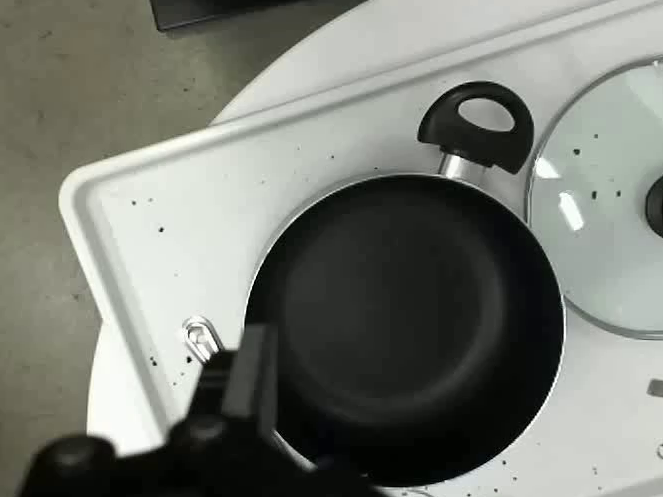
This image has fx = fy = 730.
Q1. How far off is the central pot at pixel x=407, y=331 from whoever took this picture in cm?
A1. 66.3 centimetres

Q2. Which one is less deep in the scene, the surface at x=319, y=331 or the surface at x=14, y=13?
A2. the surface at x=319, y=331

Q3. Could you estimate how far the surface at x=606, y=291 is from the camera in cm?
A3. 66.3 centimetres

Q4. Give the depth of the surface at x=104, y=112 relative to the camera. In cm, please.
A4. 138.2 centimetres

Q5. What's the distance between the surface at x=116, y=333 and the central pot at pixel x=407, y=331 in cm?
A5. 25.8 centimetres

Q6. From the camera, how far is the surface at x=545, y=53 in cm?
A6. 63.5 centimetres

